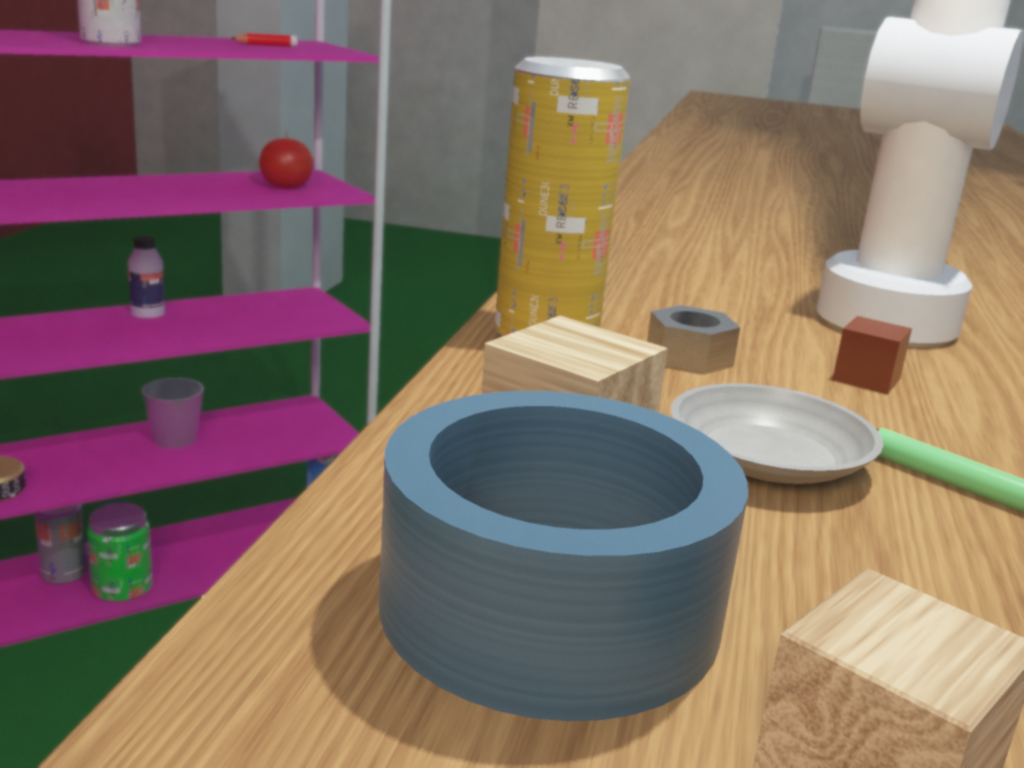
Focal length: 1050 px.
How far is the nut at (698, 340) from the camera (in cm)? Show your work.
Real span: about 4.3 cm
Endpoints: (648, 331), (736, 347)
Span in pixels = sqrt((736 - 648)^2 + (347 - 331)^2) = 89 px
Depth = focal length * real span / span in pixels = 1050 * 4.3 / 89 = 50.7 cm
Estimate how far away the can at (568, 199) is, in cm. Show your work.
Real span: about 5.1 cm
Endpoints: (505, 195), (614, 203)
Span in pixels = sqrt((614 - 505)^2 + (203 - 195)^2) = 109 px
Depth = focal length * real span / span in pixels = 1050 * 5.1 / 109 = 49.1 cm
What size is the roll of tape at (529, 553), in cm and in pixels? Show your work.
Real span: about 9.4 cm
Endpoints: (381, 541), (733, 570)
Span in pixels = sqrt((733 - 381)^2 + (570 - 541)^2) = 353 px
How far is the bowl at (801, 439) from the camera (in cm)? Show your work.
Real span: about 7.8 cm
Endpoints: (672, 414), (877, 455)
Span in pixels = sqrt((877 - 672)^2 + (455 - 414)^2) = 209 px
Depth = focal length * real span / span in pixels = 1050 * 7.8 / 209 = 39.2 cm
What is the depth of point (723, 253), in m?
0.726
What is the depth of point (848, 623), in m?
0.238
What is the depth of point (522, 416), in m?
0.326
